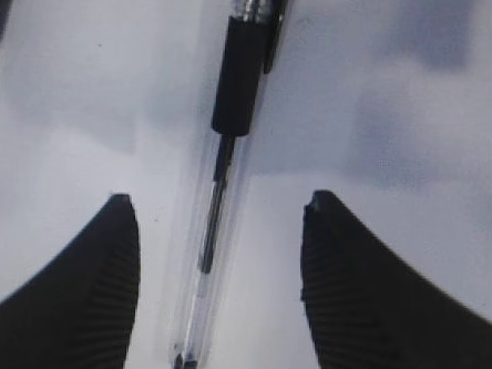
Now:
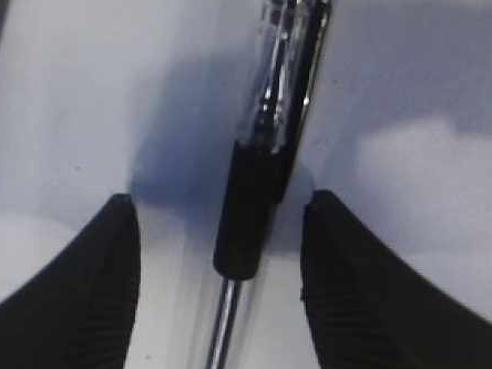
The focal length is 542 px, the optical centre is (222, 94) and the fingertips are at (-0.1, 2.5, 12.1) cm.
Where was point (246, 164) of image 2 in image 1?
[239, 34]
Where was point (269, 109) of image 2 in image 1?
out of view
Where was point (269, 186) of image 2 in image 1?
[259, 53]
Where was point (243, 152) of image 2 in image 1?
[236, 23]
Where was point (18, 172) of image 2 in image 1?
[52, 47]
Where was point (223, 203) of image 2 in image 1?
[220, 72]
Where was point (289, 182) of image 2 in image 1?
[276, 55]
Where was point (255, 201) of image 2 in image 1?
[246, 66]
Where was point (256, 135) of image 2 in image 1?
[247, 8]
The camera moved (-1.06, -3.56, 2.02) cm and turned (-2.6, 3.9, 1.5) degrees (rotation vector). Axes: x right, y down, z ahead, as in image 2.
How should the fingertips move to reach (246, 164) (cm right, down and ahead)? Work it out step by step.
Match in image 1: (239, 34)
Lens distortion: small
Corrected for the turn = (239, 34) rotated by (2.6, -3.9, -1.5) degrees = (200, 9)
Parallax in y = 9 − 164 = -155 px
Pixels from centre = 9 − 94 = -85 px
Depth = (focal length × move down − pixels from centre × move ahead) / parallax = (542 × (-3.56) − (-85) × 2.02) / (-155) = (-1929.52 − (-171.7)) / (-155) = -1757.82 / (-155) = 11.3 cm
Right of the camera = (x − centre x) × depth / focal length = (246 − 222) × 11.3 / 542 = 0.5 cm
Down from the camera = (y − centre y) × depth / focal length = (164 − 94) × 11.3 / 542 = 1.5 cm
From the fingertips = (right, down, depth) − fingertips = (0.5, 1.5, 11.3) − (-0.1, 2.5, 12.1) = (0.6, -1.0, -0.8) cm
Is that point where the fingertips would close? maybe
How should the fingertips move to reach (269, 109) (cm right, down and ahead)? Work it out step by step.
Match in image 1: out of view, so can't triangulate
Estimated depth ≈ 10.9 cm
Right of the camera = (x − centre x) × depth / focal length = (269 − 222) × 10.9 / 542 = 0.9 cm
Down from the camera = (y − centre y) × depth / focal length = (109 − 94) × 10.9 / 542 = 0.3 cm
From the fingertips = (right, down, depth) − fingertips = (0.9, 0.3, 10.9) − (-0.1, 2.5, 12.1) = (1.0, -2.2, -1.2) cm
Is that point where the fingertips would close? no
